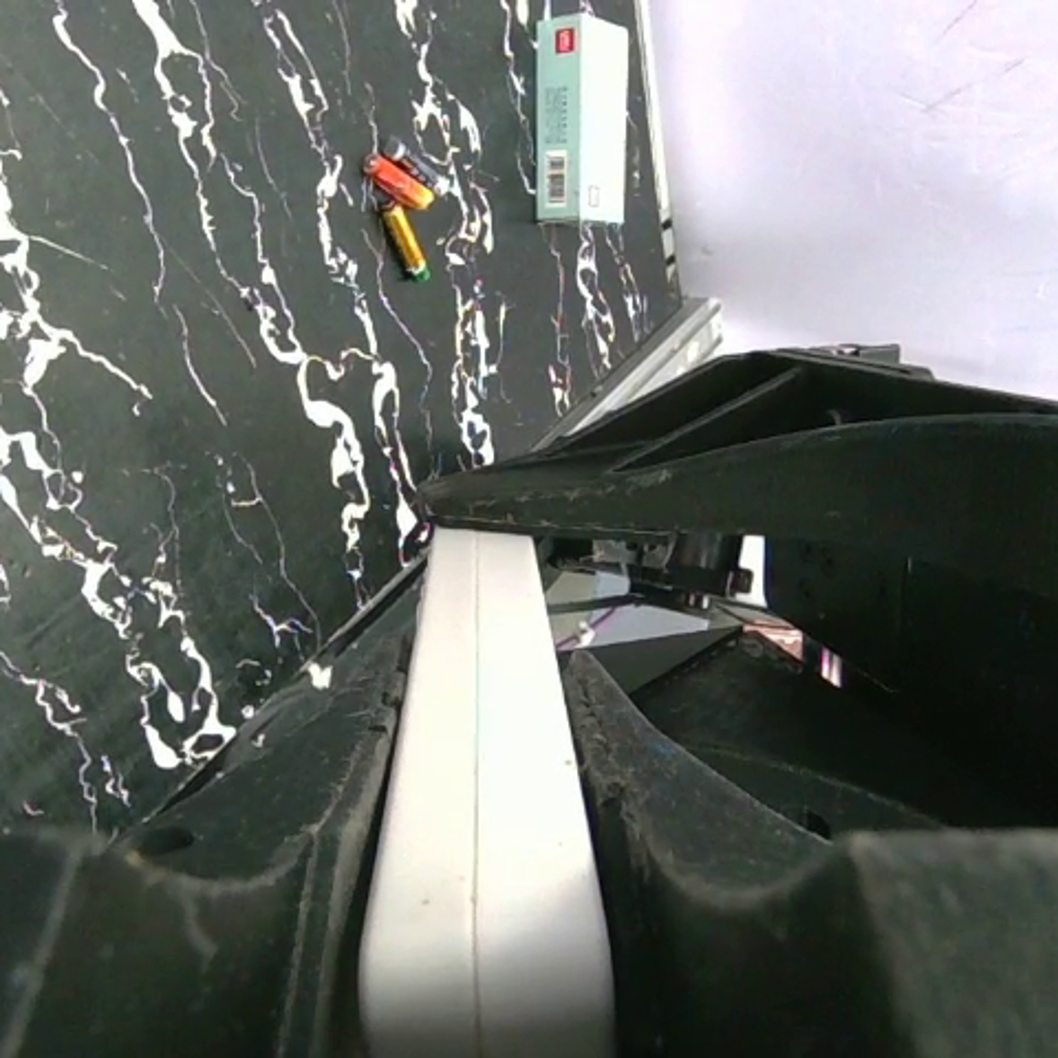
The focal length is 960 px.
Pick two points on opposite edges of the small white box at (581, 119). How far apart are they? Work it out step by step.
Real size ≈ 5.7 cm
Edges: (536, 119), (627, 119)
Apparent size = 627 − 536 = 91 px
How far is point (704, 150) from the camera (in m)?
0.748
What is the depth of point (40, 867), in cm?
3.9
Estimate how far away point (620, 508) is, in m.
0.168
